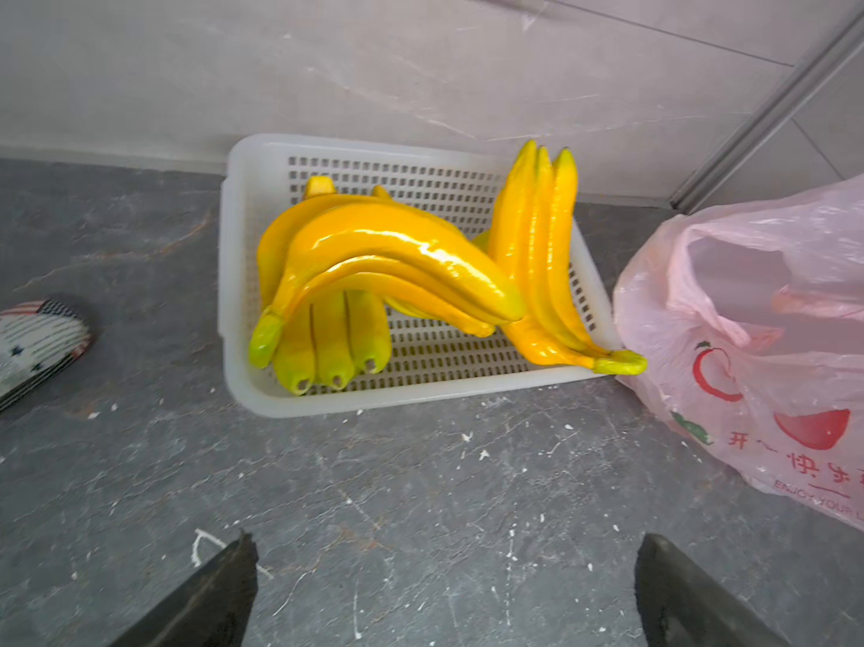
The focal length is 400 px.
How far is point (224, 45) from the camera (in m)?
0.401
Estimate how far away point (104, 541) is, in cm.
29.5
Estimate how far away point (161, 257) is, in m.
0.408
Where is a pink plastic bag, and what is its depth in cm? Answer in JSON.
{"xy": [841, 369], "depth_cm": 28.9}
